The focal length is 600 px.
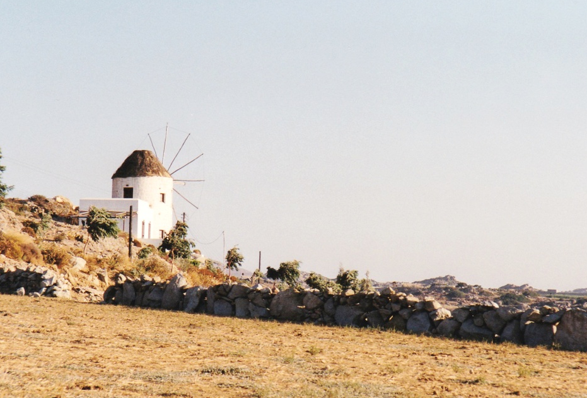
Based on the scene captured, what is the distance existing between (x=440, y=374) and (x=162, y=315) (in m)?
12.7

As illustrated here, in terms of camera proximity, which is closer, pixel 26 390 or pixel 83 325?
pixel 26 390

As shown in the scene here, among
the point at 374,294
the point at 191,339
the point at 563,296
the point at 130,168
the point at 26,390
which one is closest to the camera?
the point at 26,390

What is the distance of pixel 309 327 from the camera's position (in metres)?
19.5

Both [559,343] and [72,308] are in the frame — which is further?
[72,308]

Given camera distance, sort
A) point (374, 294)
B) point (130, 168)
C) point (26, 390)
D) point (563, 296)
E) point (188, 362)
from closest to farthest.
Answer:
point (26, 390) → point (188, 362) → point (374, 294) → point (563, 296) → point (130, 168)

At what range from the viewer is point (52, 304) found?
74.1 feet

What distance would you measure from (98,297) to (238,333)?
14.6 metres

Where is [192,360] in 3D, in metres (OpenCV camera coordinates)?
(-2.02, 3.22, 12.07)

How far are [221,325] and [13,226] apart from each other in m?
42.5

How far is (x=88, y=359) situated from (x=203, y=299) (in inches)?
492

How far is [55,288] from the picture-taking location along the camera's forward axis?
26.5 metres

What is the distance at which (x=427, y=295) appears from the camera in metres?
68.2

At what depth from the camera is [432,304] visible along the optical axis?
18.9 m

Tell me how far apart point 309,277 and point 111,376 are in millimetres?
56207

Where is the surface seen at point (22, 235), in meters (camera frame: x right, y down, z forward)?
(-19.12, 2.58, 42.60)

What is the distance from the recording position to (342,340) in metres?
16.5

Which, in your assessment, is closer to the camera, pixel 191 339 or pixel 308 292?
pixel 191 339

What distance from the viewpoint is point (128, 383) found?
9.45 meters

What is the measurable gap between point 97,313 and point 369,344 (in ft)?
32.7

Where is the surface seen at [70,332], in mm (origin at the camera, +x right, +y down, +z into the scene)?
(-5599, 3347, 15204)

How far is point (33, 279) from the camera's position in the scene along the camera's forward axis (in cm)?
2730

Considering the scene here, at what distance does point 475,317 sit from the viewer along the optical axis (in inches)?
707
